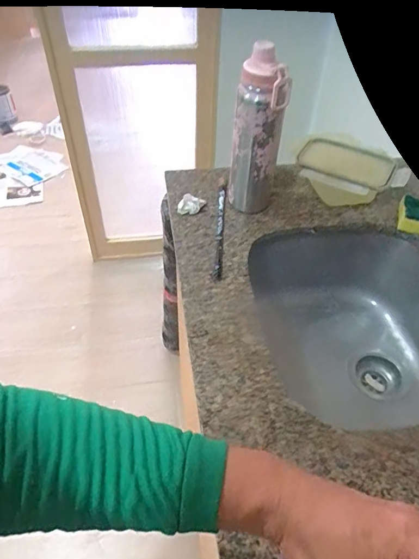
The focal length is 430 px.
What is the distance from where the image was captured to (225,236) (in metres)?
0.74

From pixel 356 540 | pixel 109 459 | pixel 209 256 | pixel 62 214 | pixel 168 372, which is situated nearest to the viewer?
pixel 356 540

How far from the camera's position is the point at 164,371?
5.125 feet

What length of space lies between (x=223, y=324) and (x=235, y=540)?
10.65 inches

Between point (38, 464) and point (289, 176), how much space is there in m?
0.74

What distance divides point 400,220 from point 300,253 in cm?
19.5

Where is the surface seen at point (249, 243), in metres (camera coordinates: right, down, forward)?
(0.069, -0.062, 0.732)

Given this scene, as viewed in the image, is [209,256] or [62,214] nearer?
[209,256]

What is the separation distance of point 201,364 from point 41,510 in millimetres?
297

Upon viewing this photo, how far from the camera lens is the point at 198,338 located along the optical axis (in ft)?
1.95

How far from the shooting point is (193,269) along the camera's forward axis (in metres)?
0.69

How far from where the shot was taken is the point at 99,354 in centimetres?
167.4

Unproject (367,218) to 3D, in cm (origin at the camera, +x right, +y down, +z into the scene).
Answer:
(29.7, -11.5, 80.1)

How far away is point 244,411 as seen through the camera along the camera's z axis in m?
0.52

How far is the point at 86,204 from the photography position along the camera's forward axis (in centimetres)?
174.8

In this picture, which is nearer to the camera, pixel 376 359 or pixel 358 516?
pixel 358 516

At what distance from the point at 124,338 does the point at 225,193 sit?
1.02m

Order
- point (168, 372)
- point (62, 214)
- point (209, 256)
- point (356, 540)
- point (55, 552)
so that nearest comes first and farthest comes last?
point (356, 540) < point (209, 256) < point (55, 552) < point (168, 372) < point (62, 214)

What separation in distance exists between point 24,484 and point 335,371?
2.210 feet

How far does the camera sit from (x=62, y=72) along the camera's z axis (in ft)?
3.89

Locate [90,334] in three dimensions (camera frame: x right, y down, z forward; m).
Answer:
(-0.481, 0.220, 1.712)

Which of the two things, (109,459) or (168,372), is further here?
(168,372)

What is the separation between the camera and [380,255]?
0.83 meters
